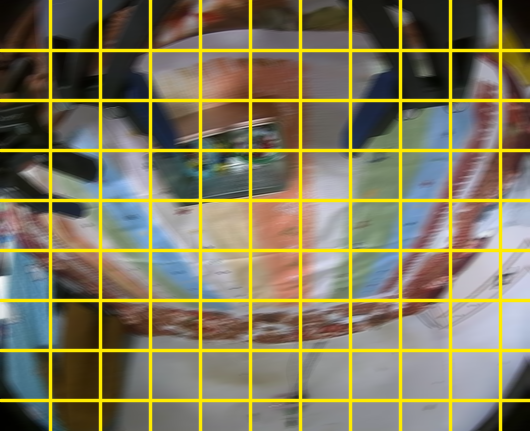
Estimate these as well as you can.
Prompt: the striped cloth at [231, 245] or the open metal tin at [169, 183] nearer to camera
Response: The open metal tin

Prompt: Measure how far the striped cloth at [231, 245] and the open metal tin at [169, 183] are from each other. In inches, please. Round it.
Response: 9 inches

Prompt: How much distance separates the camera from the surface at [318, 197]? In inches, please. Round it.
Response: 13 inches

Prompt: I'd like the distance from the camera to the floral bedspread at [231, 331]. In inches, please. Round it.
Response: 37 inches

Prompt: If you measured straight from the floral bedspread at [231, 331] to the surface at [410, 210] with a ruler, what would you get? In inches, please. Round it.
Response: 39 inches

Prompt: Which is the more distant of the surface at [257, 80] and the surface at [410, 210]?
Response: The surface at [410, 210]

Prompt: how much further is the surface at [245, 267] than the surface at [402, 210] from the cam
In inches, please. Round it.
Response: 6 inches

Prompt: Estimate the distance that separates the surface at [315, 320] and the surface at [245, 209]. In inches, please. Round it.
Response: 30 inches

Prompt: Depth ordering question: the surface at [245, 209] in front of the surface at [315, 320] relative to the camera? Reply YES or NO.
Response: YES

